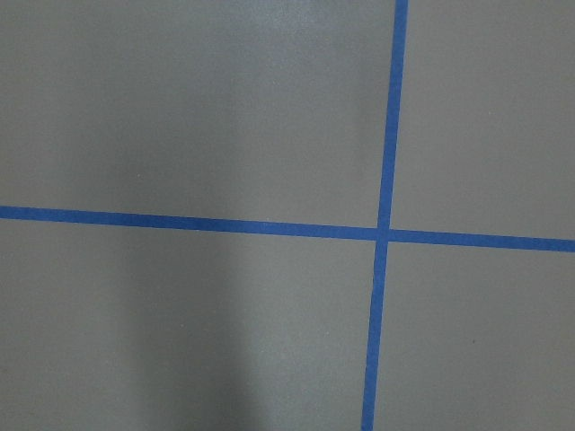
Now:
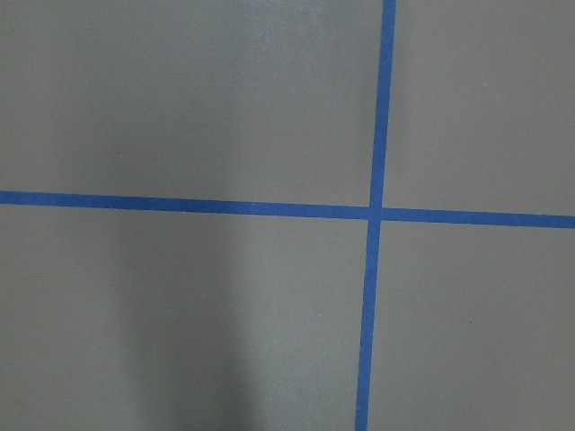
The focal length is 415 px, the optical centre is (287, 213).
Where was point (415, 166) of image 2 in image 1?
[422, 189]
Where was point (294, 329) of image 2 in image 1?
[302, 345]
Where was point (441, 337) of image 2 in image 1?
[445, 355]
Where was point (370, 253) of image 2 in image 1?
[377, 273]
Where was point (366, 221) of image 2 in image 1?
[373, 242]
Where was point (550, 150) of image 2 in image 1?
[552, 176]
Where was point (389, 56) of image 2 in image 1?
[399, 83]
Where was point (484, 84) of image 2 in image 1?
[490, 112]
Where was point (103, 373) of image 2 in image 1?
[115, 386]
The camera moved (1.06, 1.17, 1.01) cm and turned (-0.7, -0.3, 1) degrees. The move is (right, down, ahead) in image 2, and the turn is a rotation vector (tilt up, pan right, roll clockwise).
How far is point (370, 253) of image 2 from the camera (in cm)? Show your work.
In image 1: (377, 273)
Lens distortion: small
Corrected for the turn = (377, 273) rotated by (0.7, 0.3, -1) degrees = (380, 266)
Disparity in y = 266 - 253 = 13 px
Pixels from centre = 266 - 213 = 53 px
Depth = (focal length * move down - pixels from centre * move ahead) / disparity = (415 * 1.17 - 53 * 1.01) / 13 = (485.55 - 53.53) / 13 = 432.02 / 13 = 33.2 cm
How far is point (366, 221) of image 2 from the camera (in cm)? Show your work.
In image 1: (373, 242)
Lens distortion: small
Corrected for the turn = (373, 242) rotated by (0.7, 0.3, -1) degrees = (376, 235)
Disparity in y = 235 - 221 = 14 px
Pixels from centre = 235 - 213 = 22 px
Depth = (focal length * move down - pixels from centre * move ahead) / disparity = (415 * 1.17 - 22 * 1.01) / 14 = (485.55 - 22.22) / 14 = 463.33 / 14 = 33.1 cm
